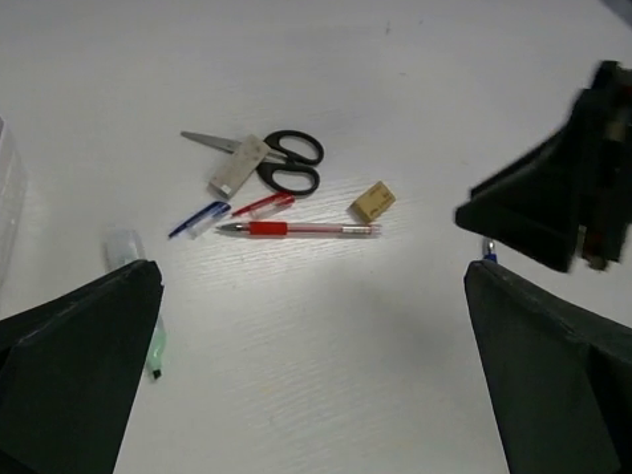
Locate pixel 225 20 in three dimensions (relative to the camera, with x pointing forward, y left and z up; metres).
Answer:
(0.460, 0.082, 0.195)

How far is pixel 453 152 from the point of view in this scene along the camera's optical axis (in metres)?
0.487

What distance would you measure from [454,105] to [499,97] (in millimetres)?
60

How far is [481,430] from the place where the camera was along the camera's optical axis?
40.8 centimetres

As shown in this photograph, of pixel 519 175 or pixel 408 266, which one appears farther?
pixel 408 266

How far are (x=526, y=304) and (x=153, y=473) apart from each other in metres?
0.304

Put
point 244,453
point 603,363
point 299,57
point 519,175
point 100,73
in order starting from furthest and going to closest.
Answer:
point 299,57, point 100,73, point 244,453, point 519,175, point 603,363

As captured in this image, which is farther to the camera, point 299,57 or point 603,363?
point 299,57

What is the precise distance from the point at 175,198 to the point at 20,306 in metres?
0.125

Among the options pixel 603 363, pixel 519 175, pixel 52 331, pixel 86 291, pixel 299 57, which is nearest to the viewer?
pixel 603 363

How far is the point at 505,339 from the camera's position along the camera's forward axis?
0.391ft

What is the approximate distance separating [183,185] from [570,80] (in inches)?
17.53

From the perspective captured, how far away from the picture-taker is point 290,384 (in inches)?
14.87

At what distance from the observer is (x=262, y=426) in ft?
1.191

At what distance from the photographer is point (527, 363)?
0.345ft

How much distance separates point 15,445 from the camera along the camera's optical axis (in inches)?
3.40

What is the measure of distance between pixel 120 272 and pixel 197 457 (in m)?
0.254

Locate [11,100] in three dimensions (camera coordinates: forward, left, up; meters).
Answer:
(0.383, 0.225, 0.101)

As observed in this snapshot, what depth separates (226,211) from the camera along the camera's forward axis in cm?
40.1

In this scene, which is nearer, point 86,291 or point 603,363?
point 603,363

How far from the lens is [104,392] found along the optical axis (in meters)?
0.118

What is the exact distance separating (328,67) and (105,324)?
1.326 ft

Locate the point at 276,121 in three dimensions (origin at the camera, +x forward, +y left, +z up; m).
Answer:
(0.442, 0.033, 0.099)
